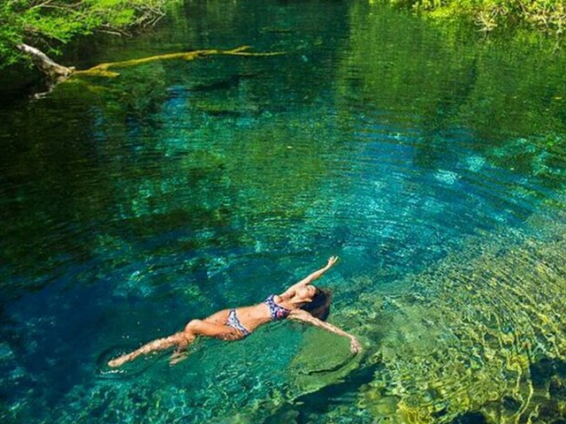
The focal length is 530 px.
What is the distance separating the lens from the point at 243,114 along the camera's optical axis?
18395 mm

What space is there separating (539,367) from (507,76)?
18383 millimetres

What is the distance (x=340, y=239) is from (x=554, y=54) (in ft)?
71.4

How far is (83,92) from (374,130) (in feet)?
38.3

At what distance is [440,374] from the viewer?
7.36m

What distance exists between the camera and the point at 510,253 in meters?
10.1

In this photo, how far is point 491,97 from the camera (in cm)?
1986

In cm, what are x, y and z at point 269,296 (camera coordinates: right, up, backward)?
(-23, -140, -882)

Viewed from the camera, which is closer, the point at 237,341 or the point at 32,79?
the point at 237,341

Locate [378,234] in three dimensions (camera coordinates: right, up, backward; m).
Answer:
(1.92, -0.46, -10.84)

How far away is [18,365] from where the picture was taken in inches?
288

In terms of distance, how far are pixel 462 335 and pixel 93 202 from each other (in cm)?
801

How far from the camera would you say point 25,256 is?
967 centimetres

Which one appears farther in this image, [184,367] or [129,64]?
[129,64]

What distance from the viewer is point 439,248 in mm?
10394

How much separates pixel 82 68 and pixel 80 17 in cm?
312

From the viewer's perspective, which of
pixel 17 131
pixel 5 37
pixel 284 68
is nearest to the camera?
pixel 17 131

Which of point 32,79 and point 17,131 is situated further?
point 32,79

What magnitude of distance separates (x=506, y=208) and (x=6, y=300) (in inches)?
397

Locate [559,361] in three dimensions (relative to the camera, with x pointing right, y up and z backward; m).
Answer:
(3.86, -2.09, -7.55)

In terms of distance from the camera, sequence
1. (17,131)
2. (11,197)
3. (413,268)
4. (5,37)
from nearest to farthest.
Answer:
(413,268) < (11,197) < (17,131) < (5,37)

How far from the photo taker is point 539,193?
1253 cm

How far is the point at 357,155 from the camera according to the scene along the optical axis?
1442cm
